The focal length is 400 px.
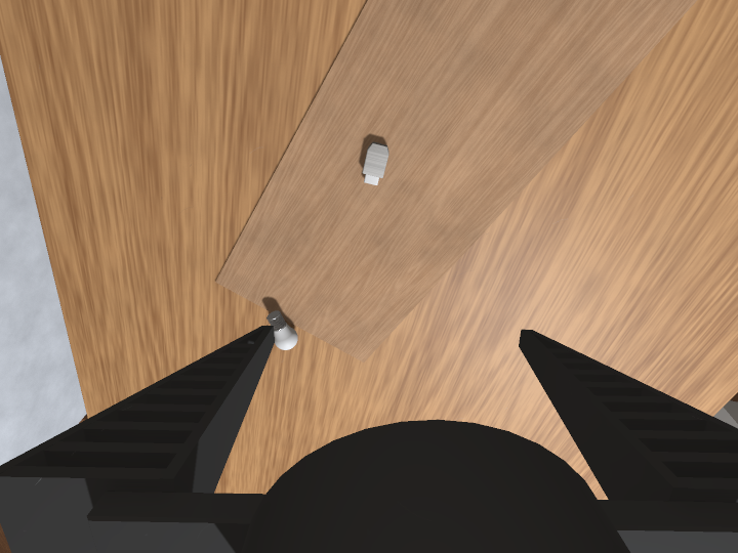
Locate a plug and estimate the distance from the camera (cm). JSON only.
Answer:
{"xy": [375, 163], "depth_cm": 35.9}

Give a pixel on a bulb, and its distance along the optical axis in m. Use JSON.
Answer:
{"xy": [282, 332], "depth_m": 0.454}

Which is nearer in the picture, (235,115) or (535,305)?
(235,115)

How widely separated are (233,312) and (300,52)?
289mm

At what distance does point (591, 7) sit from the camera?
29.7cm

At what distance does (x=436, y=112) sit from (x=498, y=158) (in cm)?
7.0

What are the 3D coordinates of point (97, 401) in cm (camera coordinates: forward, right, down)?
(57.9, -39.1, 18.1)

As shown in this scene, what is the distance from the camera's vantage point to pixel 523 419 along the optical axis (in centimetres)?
53.2

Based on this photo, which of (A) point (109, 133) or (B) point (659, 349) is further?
(B) point (659, 349)

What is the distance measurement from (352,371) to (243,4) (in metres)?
0.394

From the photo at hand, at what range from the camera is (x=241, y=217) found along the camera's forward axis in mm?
410

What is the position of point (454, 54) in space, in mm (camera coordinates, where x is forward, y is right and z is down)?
(319, 68, -177)

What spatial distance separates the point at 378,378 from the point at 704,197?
1.263 feet

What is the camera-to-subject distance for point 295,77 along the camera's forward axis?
33.8 centimetres

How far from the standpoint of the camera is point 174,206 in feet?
1.340

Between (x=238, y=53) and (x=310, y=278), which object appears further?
(x=310, y=278)

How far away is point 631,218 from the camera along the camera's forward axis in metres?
0.380

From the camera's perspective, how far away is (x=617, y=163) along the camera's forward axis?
1.164 feet

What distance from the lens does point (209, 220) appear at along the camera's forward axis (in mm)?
414
